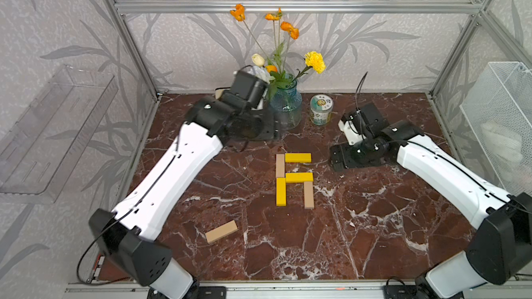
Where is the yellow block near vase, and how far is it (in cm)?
(289, 158), 103.2 cm
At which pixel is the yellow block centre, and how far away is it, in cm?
(291, 177), 97.7 cm
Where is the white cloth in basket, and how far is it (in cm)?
(506, 145), 77.6 cm
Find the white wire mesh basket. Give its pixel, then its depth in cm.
(522, 139), 77.8 cm
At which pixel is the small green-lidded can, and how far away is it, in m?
(321, 105), 1.079 m
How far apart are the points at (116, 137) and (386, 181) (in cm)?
92.9
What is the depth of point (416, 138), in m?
0.57
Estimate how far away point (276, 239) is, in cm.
85.8
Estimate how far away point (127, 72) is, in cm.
108.3
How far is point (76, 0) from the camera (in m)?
0.82
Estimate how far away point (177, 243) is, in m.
0.85
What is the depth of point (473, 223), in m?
0.47
